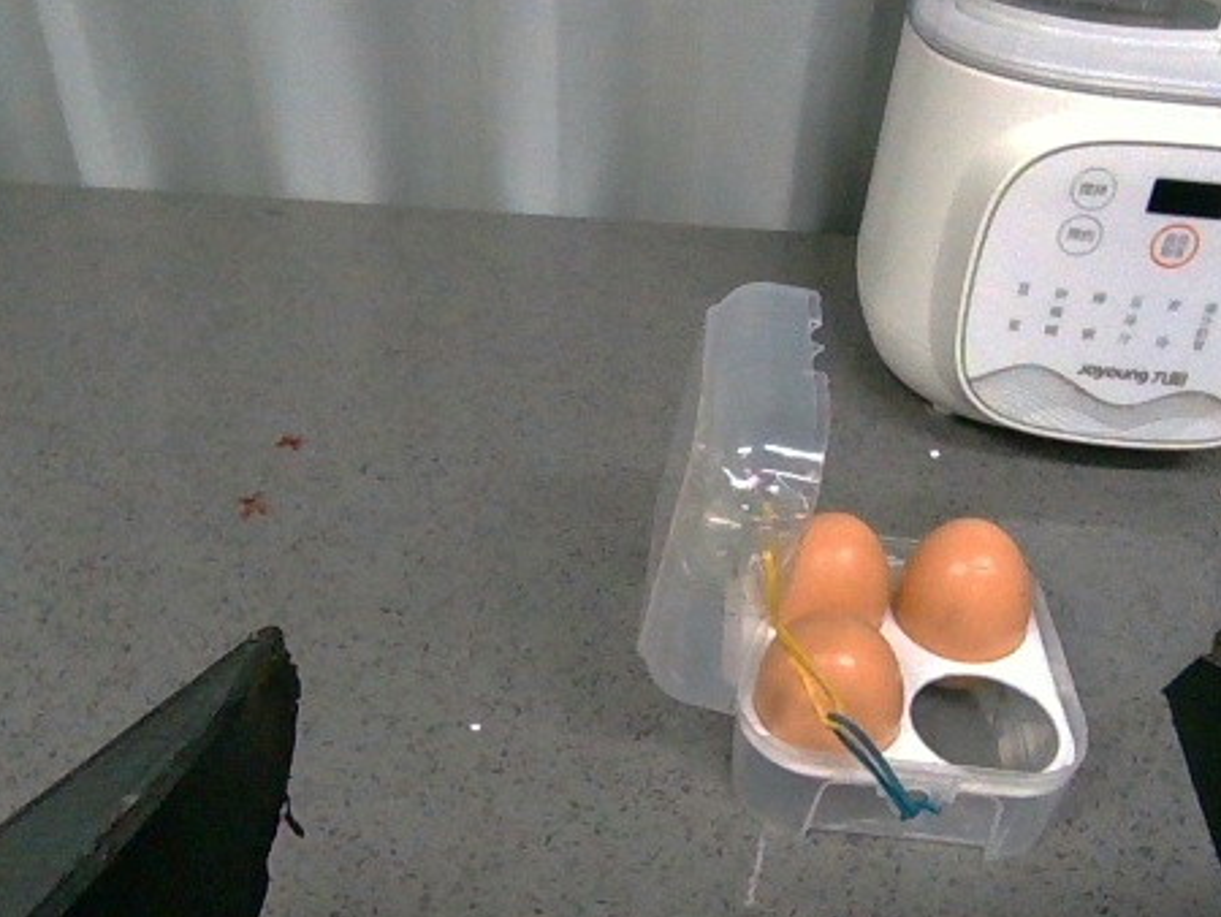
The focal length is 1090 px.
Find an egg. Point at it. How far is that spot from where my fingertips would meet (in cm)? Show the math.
Where the fingertips would meet: at (734, 670), depth ≈ 10.2 cm
Egg: at (961, 603), depth ≈ 32.1 cm
Forward = object depth - fingertip depth = 32.1 - 10.2 = 21.9 cm
Right of the fingertips ≈ 8.7 cm
Down from the fingertips ≈ 2.7 cm
Distance = √(forward² + right² + down²) = √(21.9² + 8.7² + 2.7²) = 23.7 cm
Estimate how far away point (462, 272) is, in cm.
65.8
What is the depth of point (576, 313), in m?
0.612
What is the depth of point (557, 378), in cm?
53.8
